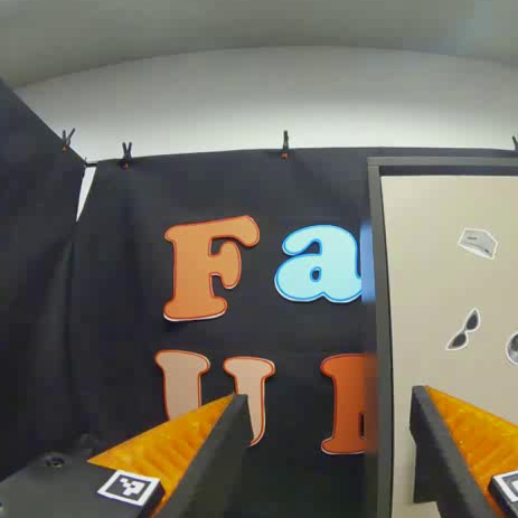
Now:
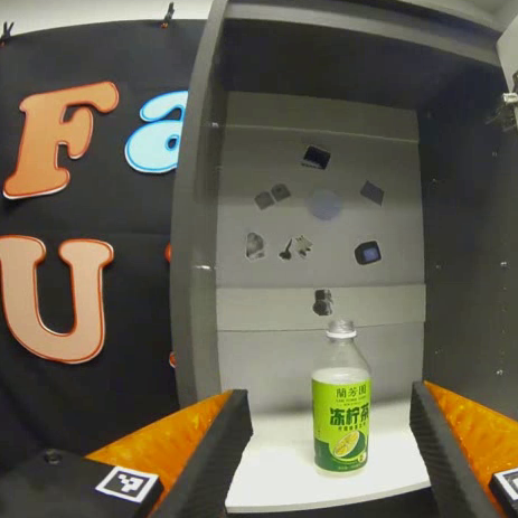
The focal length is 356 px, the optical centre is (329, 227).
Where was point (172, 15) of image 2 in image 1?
[289, 143]
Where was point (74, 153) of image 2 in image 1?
[227, 284]
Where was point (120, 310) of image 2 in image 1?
[282, 413]
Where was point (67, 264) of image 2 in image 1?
[231, 376]
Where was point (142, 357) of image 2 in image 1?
[303, 449]
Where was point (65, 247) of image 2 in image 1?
[229, 362]
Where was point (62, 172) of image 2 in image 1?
[219, 300]
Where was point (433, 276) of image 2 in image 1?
out of view
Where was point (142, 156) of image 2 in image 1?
[291, 286]
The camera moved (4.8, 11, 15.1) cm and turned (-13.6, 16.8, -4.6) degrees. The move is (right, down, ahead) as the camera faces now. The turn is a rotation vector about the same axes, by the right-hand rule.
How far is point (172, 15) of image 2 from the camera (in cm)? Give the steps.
Match in image 1: (289, 143)
Lens distortion: too large to triangulate
Depth ≈ 73.6 cm
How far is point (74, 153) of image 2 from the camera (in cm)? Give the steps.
Match in image 1: (227, 284)
Lens distortion: too large to triangulate
Depth ≈ 59.5 cm
